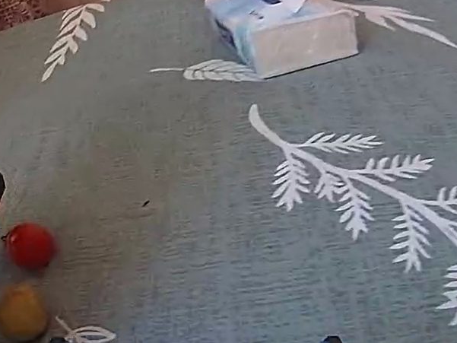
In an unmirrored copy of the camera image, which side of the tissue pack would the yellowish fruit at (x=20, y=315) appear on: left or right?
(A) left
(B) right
(A)
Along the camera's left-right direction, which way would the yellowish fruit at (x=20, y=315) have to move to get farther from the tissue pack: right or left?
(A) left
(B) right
(A)
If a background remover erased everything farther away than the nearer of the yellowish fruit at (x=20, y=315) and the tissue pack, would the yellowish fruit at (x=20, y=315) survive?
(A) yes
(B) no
(A)
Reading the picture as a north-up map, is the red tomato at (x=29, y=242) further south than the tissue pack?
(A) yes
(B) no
(A)
